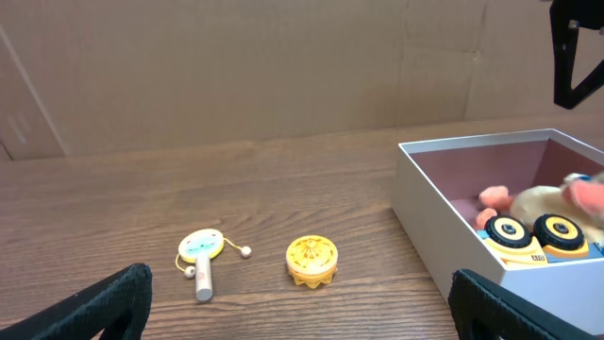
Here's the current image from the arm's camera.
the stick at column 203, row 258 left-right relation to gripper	left
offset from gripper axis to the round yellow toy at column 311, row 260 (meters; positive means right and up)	[0.009, -0.137]
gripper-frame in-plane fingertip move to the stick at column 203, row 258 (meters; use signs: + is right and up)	[-0.103, -0.150]
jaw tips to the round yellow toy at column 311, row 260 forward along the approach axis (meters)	0.159
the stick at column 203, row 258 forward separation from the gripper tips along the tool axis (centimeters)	17.6
